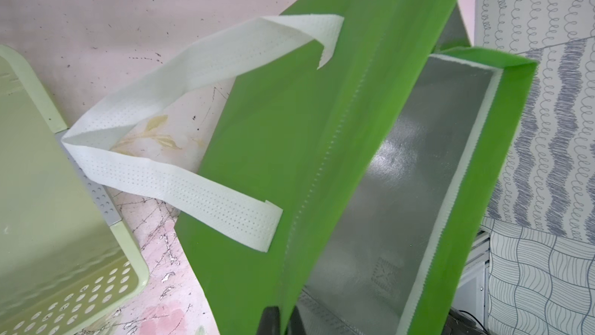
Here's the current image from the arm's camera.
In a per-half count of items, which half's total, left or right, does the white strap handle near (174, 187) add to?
left

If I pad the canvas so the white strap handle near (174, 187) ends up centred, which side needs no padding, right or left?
right

